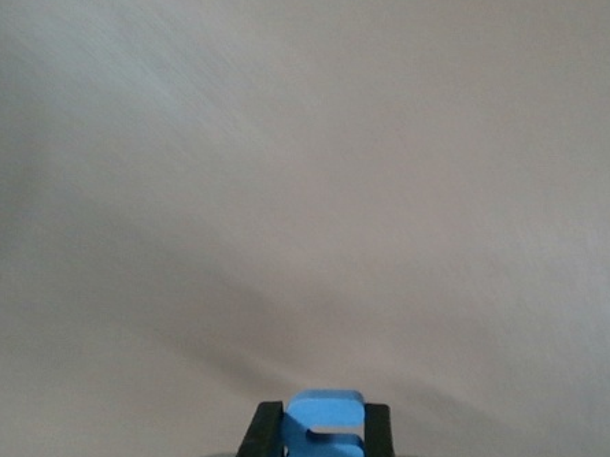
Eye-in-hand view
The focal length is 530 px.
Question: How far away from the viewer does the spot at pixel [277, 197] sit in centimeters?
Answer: Roughly 21.2 cm from the viewpoint.

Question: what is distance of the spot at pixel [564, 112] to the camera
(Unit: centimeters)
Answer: The camera is 19.7 cm from the spot at pixel [564, 112].

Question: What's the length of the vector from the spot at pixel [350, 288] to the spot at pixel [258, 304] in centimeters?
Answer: Around 3.8 cm, point to point.

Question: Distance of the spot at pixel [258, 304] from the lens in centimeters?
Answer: 21.5 cm or so.

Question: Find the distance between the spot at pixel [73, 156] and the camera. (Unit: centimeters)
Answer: About 22.0 cm.

